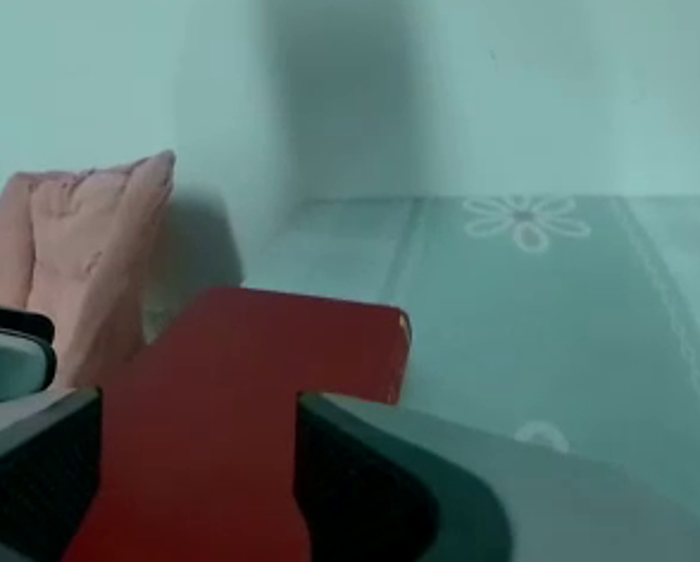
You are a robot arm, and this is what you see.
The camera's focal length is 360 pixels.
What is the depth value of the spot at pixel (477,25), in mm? 387 mm.
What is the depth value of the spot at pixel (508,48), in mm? 395 mm.
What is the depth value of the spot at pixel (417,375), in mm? 298 mm.
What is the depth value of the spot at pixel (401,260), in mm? 421 mm.
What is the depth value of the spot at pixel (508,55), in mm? 400 mm.
